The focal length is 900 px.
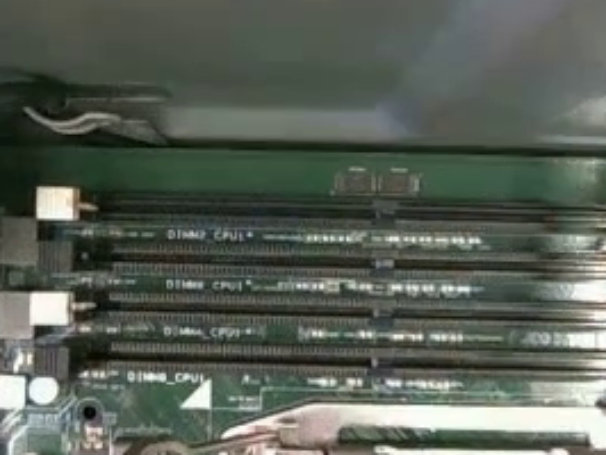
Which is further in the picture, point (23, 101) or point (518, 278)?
point (518, 278)

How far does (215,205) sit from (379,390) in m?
0.05

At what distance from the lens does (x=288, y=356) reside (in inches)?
7.44

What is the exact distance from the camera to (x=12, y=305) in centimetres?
18.2

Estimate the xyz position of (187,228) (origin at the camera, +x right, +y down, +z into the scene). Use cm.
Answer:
(-2.4, 0.0, 18.9)

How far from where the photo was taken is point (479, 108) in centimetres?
15.4

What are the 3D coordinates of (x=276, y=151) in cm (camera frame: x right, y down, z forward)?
(-0.6, -1.6, 19.1)

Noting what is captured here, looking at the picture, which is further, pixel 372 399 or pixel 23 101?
pixel 372 399

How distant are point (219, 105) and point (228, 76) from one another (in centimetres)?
2.4

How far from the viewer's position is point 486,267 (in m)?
0.19

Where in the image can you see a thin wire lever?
(174,447)

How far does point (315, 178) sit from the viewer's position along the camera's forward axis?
0.19 m

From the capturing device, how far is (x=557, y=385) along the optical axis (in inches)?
7.48

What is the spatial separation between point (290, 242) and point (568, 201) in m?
0.06

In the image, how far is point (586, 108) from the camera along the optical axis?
0.15 metres

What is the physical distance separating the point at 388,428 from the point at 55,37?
0.11 metres

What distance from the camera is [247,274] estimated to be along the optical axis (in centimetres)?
18.9
